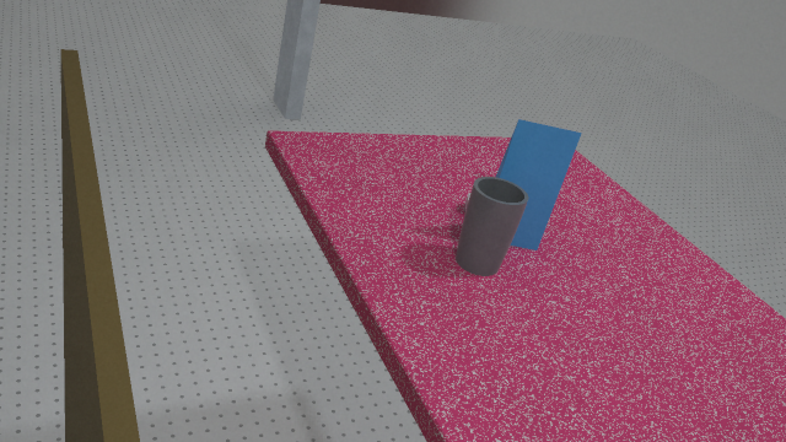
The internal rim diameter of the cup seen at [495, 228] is 5.6 centimetres.
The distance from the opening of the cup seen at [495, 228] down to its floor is 9.7 centimetres.
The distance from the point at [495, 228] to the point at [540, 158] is 12.0 centimetres.
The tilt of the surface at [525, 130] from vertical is 0 degrees.
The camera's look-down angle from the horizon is 29 degrees.
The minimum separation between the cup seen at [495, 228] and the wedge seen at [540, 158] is 2.8 centimetres.
